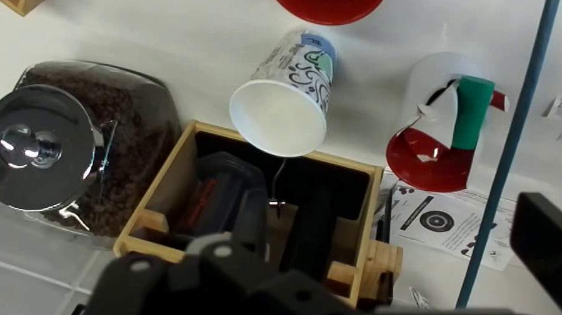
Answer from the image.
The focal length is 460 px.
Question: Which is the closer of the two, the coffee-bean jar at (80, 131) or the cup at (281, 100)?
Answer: cup

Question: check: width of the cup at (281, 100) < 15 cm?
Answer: yes

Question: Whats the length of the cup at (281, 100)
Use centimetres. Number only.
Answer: 12.4

